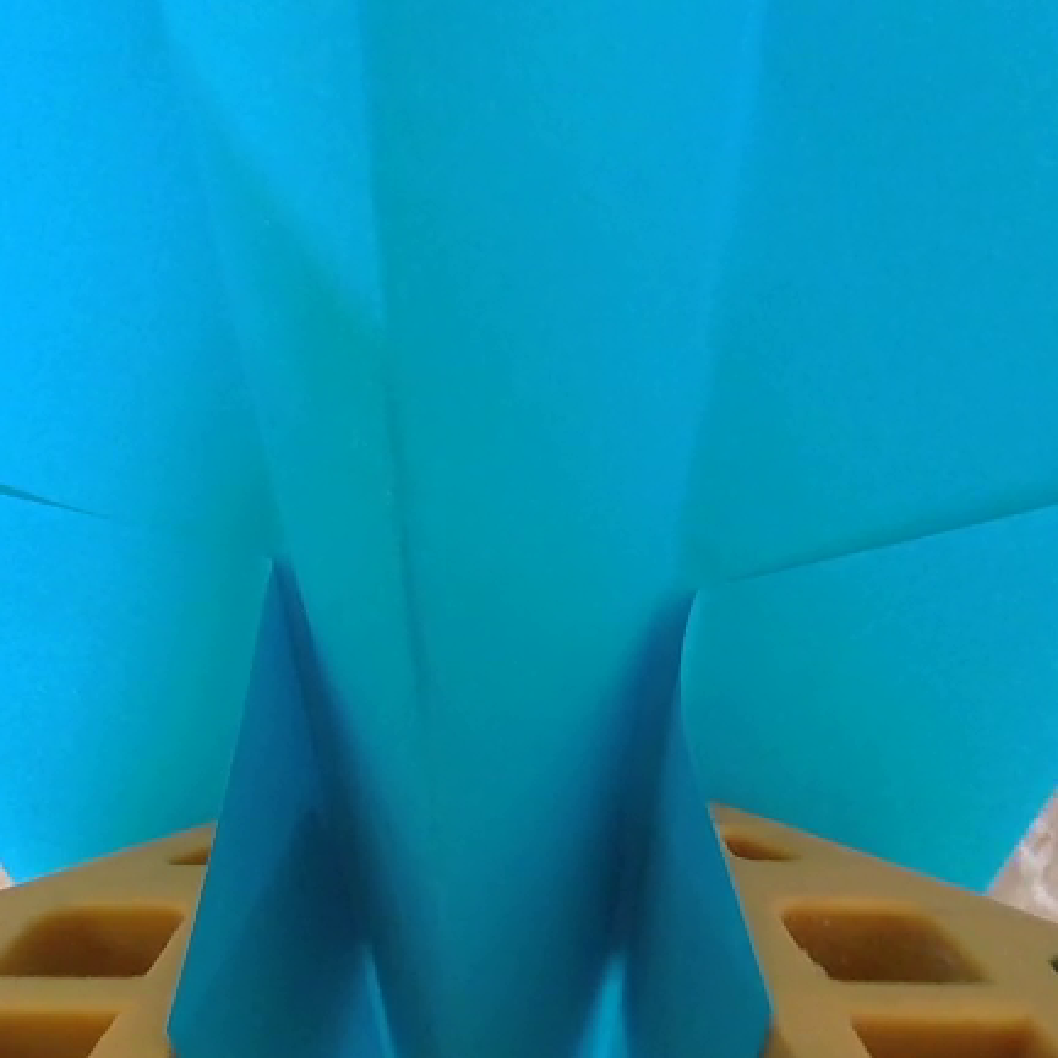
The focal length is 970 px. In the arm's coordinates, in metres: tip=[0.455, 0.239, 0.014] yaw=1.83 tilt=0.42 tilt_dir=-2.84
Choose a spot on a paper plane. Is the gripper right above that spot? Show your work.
Paper plane: at (486, 285)
Going straight down, the gripper lands at: (486, 846)
Error right in the image ~ 0.001 m
Error up in the image ~ 0.050 m
Image right, in the arm's axes = (cos(yaw), sin(yaw)) = (cos(1.83), sin(1.83)) = (-0.256, 0.967)
Image up, in the arm's axes = (-sin(yaw), cos(yaw)) = (-0.967, -0.256)
Move = error right * image right + error up * image up = 0.001 * (-0.256, 0.967) + 0.050 * (-0.967, -0.256) = (-0.049, -0.012) m
Target = tip + move = (0.455, 0.239) + (-0.049, -0.012) = (0.406, 0.227) m
Distance to move = sqrt((-0.049)**2 + (-0.012)**2) = 0.050 m
Lined up (within 0.02 m)? 0.050 >= 0.02, so no
